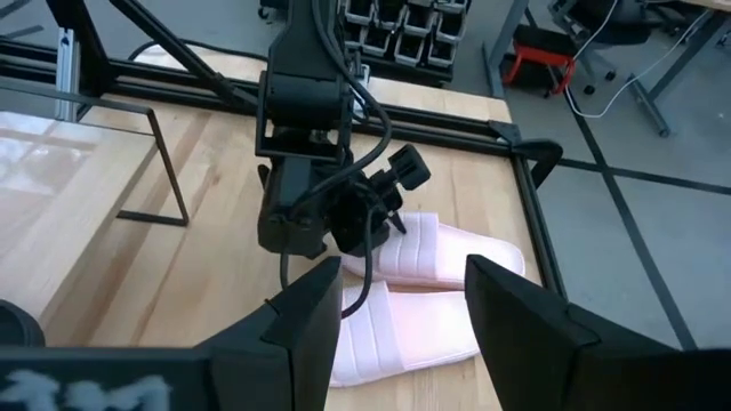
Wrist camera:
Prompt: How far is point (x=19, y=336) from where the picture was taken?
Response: 0.23 m.

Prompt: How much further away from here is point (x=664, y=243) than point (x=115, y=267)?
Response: 1.33 m.

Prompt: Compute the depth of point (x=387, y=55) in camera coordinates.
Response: 2.24 m.

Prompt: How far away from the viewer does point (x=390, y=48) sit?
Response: 2.22 m.

